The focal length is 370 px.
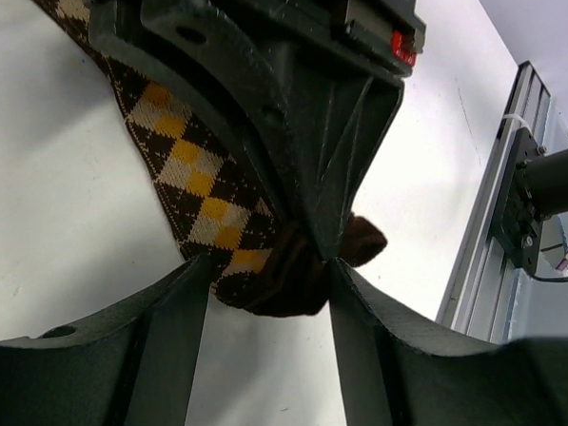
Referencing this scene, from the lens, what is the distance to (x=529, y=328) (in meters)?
0.337

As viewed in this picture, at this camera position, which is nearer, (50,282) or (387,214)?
(50,282)

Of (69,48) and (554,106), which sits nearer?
(69,48)

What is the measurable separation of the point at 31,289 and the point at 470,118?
41.8 cm

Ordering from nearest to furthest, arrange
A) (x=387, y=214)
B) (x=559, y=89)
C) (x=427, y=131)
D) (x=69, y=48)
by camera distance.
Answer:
(x=69, y=48) < (x=387, y=214) < (x=427, y=131) < (x=559, y=89)

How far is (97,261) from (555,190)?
415 mm

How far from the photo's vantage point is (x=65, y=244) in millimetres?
143

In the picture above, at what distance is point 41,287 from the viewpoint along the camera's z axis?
0.440 feet

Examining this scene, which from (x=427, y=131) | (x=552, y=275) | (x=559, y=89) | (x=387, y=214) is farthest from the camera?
(x=559, y=89)

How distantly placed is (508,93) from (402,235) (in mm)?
356

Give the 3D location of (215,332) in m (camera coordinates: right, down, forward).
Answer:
(-0.031, 0.054, 0.168)

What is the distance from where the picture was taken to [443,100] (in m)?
0.374

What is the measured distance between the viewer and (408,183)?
29.5 centimetres

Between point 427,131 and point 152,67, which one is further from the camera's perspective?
point 427,131

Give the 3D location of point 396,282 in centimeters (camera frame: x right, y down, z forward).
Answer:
(7.7, 4.8, 25.3)

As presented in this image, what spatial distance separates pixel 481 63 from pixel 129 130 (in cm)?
46.1

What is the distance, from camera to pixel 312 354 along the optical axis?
196mm

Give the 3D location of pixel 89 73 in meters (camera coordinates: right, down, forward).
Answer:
(-0.088, -0.063, 0.167)

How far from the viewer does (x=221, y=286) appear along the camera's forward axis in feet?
0.550

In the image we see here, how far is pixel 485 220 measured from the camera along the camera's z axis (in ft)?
1.156

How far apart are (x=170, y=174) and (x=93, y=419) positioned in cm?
12.0

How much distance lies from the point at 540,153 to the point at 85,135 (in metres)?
0.510

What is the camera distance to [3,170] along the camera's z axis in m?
0.137
